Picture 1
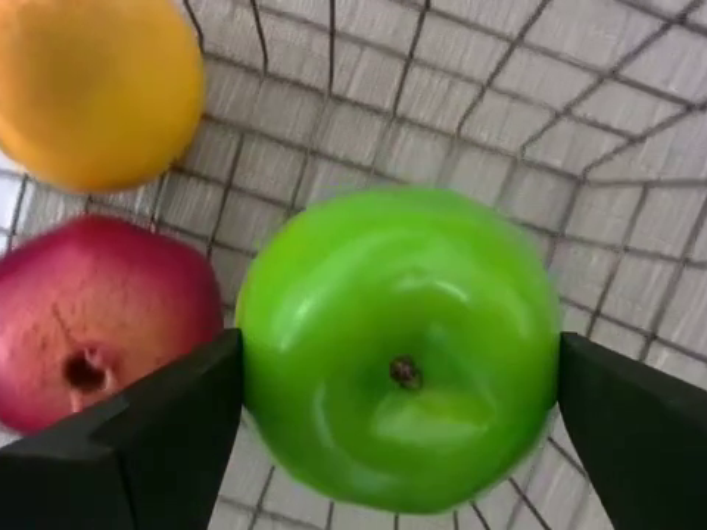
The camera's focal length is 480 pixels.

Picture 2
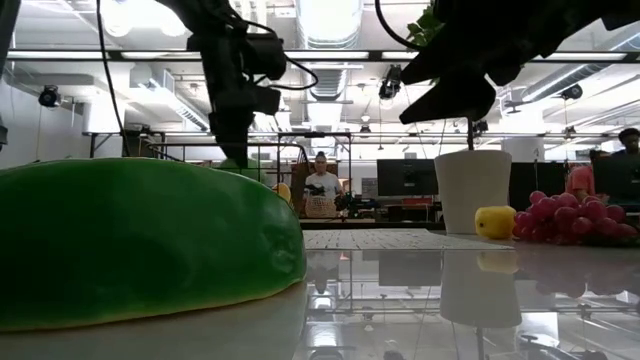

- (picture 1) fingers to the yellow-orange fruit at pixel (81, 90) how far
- 11.4 cm
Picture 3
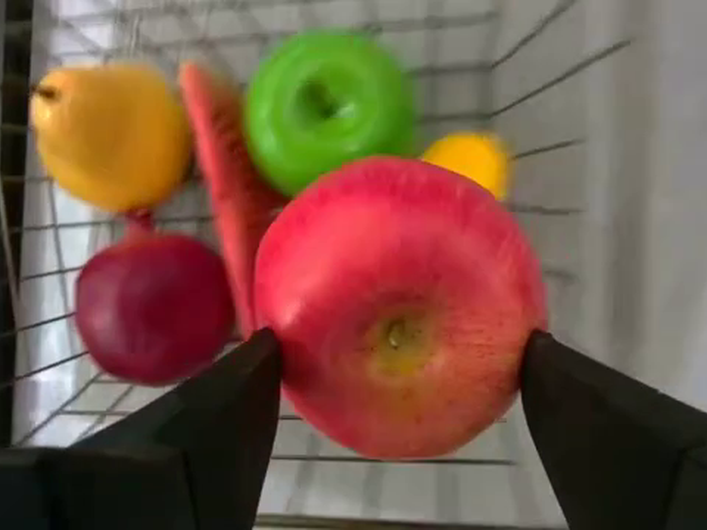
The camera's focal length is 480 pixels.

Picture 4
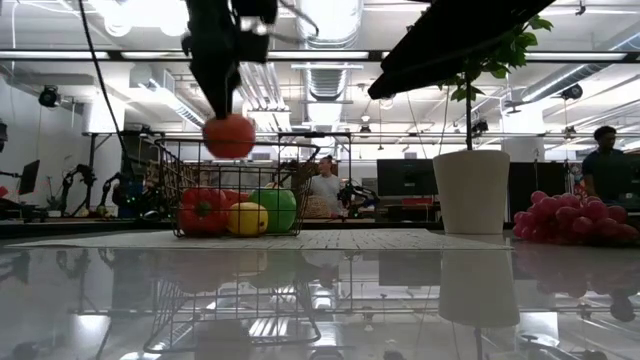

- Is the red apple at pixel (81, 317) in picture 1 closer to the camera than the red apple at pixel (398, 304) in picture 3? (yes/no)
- no
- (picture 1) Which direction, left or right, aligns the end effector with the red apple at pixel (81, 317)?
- left
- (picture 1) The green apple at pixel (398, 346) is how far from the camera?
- 9.6 cm
